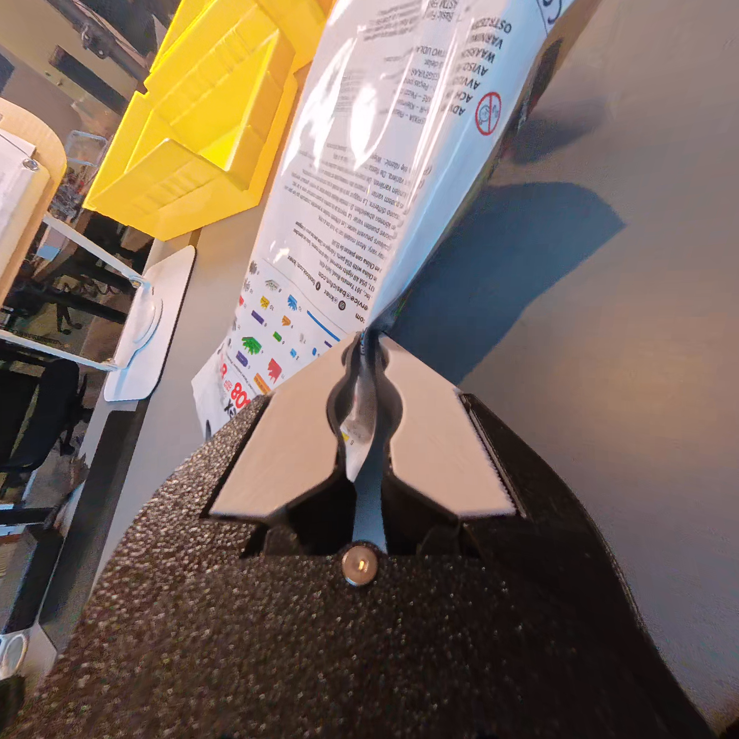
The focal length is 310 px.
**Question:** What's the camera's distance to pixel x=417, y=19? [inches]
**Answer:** I'd say 5.1 inches.

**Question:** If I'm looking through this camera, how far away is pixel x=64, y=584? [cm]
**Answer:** Depth: 36.4 centimeters.

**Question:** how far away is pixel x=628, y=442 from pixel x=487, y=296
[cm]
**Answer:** My estimate is 9.8 centimeters.

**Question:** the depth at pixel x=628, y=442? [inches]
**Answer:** About 5.1 inches.

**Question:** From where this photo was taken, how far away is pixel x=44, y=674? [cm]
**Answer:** I'd say 32.8 centimeters.

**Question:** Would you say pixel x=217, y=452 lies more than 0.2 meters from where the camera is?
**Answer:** No

